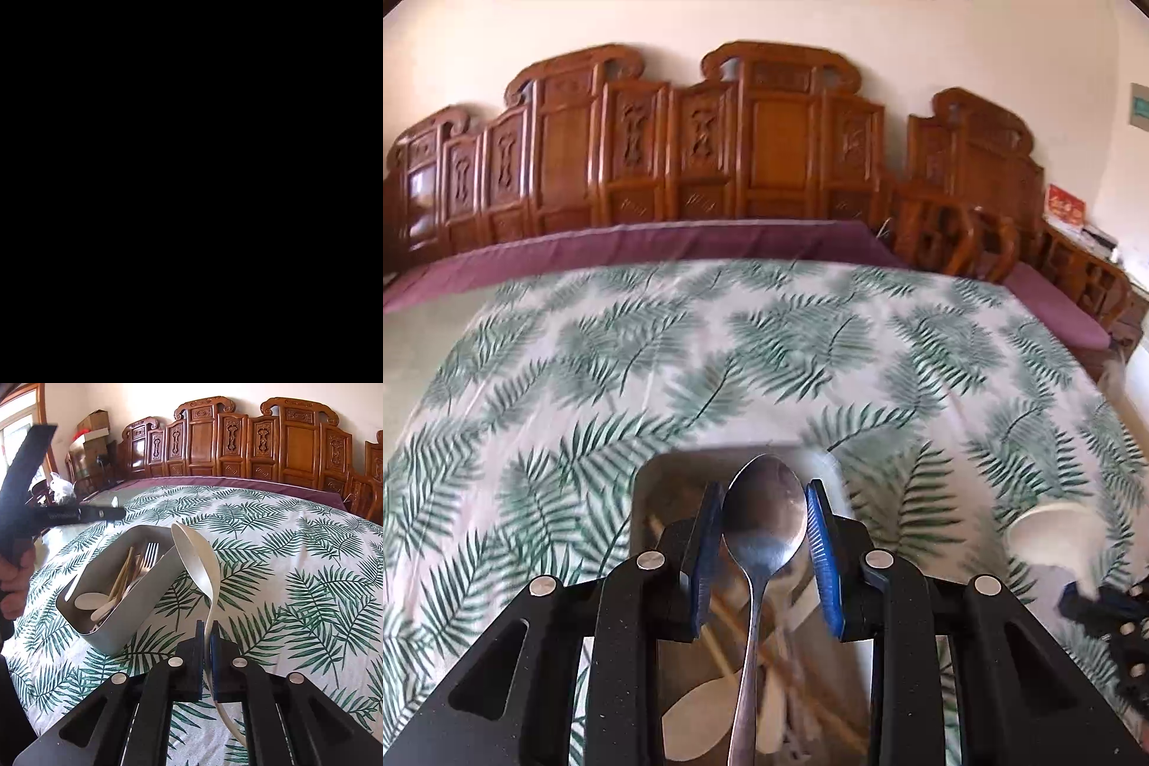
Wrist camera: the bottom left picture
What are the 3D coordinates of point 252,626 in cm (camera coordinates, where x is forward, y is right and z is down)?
(19.9, 7.1, 6.1)

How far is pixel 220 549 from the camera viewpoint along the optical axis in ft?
1.037

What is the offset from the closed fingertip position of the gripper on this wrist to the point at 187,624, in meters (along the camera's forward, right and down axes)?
(0.089, -0.017, 0.020)

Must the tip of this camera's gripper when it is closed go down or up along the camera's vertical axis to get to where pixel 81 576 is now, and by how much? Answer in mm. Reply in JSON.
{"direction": "up", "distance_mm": 40}

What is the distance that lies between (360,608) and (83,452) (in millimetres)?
2240

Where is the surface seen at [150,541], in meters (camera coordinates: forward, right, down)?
(0.329, -0.076, -0.062)

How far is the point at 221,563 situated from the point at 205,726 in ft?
0.747

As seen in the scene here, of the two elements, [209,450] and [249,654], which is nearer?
[249,654]

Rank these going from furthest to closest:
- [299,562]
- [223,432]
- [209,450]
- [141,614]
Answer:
[209,450], [223,432], [299,562], [141,614]

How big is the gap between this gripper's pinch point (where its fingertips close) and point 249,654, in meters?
0.081

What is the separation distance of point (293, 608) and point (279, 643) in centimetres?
5.6

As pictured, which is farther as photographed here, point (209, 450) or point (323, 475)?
point (209, 450)

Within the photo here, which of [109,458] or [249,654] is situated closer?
[249,654]

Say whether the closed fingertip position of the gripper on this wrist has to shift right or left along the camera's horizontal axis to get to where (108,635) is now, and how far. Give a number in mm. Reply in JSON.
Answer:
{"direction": "left", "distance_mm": 105}

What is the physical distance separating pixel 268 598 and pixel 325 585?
0.099m

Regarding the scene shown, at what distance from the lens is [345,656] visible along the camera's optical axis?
0.451 feet

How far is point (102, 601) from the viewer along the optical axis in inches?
9.94

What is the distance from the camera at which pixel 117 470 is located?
1.653 metres

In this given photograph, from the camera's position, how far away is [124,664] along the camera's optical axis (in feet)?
0.611

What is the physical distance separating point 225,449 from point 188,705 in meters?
1.364

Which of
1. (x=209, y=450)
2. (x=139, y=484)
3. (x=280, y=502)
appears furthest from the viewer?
(x=139, y=484)

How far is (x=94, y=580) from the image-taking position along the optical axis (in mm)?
270

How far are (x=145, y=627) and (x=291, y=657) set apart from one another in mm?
178

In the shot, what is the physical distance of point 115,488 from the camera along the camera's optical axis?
4.791 ft

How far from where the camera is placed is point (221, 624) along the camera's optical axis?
0.209m

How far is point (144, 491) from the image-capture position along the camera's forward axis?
70.7 centimetres

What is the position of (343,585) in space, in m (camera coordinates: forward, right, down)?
(0.211, 0.238, 0.014)
